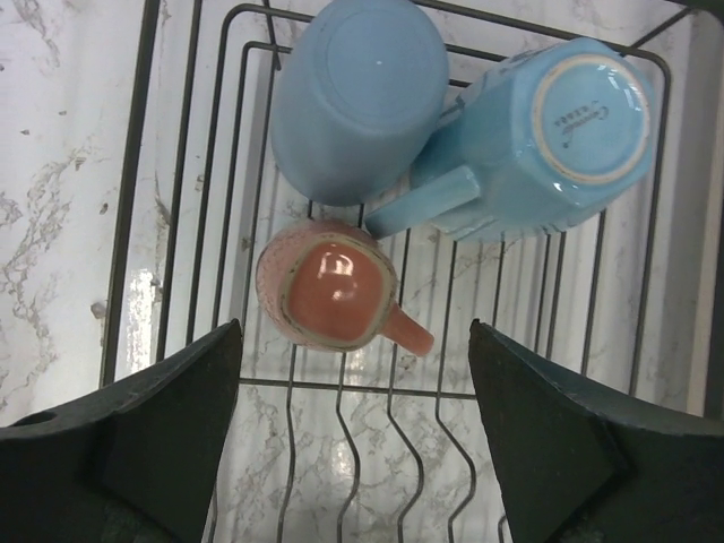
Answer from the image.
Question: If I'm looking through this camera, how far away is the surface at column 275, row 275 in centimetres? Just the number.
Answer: 18

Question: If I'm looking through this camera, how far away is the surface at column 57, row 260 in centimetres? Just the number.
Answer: 26

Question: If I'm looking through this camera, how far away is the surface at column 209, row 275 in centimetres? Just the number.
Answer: 27

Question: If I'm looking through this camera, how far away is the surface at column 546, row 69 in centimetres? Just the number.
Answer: 16

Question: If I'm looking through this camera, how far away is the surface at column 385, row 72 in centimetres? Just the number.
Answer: 15

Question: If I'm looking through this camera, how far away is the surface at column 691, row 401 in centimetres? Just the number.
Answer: 26

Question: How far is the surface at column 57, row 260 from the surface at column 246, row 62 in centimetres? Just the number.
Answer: 16

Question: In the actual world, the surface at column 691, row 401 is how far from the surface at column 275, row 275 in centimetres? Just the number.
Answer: 26

